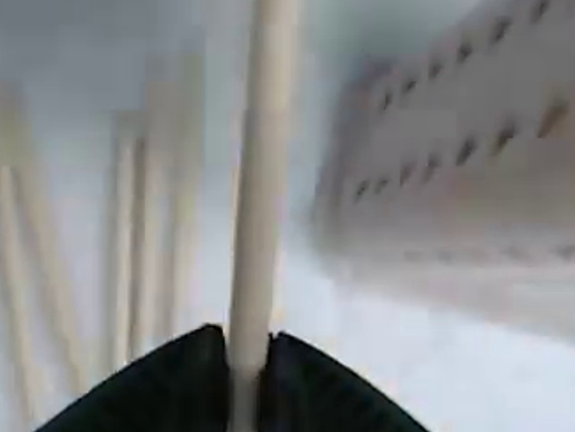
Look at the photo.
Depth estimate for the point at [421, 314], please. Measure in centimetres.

It's about 26.4 centimetres away.

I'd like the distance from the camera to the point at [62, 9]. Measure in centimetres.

I'd say 23.9 centimetres.

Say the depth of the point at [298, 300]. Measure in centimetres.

I'd say 25.4 centimetres.

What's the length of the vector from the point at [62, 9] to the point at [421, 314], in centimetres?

About 14.8 centimetres, straight-line.

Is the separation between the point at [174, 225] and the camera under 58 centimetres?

yes

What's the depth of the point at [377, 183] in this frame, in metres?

The camera is 0.221 metres from the point at [377, 183].

